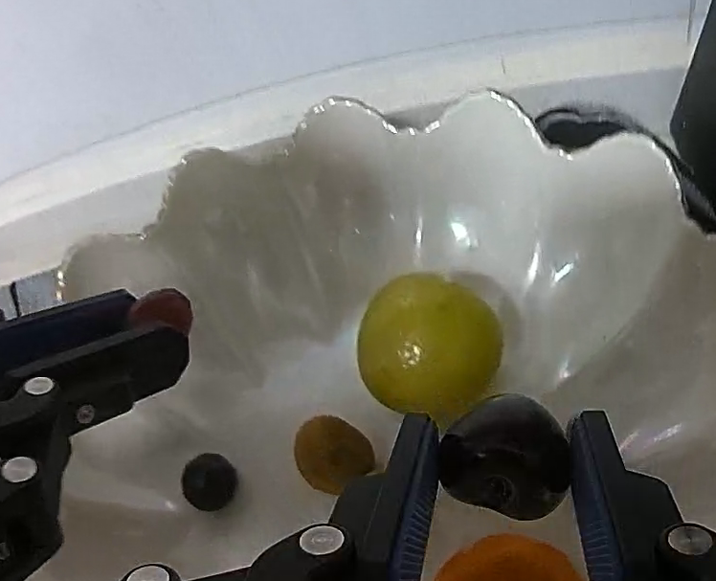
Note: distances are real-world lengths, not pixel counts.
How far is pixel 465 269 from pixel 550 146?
56mm

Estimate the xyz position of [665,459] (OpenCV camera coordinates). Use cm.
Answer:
(9.2, 5.4, 15.9)

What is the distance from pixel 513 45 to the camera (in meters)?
0.25

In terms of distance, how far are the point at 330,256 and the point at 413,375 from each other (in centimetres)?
7.6

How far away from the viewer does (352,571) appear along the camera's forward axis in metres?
0.08

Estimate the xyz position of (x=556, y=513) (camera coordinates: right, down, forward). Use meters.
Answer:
(0.062, 0.074, 0.175)

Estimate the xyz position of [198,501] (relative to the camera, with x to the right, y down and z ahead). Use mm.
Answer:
(-63, 78, 208)

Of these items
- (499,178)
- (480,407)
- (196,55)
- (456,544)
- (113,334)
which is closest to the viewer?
(480,407)

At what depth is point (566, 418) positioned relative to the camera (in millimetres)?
187

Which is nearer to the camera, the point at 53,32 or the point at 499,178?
the point at 499,178

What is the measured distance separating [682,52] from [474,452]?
0.23m

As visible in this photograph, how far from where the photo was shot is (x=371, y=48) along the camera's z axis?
261 millimetres

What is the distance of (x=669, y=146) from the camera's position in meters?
0.25

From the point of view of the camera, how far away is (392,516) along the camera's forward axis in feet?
0.29

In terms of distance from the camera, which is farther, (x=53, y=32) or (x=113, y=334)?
(x=53, y=32)

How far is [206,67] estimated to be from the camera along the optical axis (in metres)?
0.27

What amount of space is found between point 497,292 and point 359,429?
2.83 inches

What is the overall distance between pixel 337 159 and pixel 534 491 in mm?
159

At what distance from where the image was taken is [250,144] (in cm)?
28.8

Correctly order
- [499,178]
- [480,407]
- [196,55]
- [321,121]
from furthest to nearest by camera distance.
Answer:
[196,55] > [321,121] > [499,178] > [480,407]

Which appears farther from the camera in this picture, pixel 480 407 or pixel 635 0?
pixel 635 0

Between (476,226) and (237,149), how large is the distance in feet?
0.45

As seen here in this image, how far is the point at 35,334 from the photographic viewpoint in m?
0.14
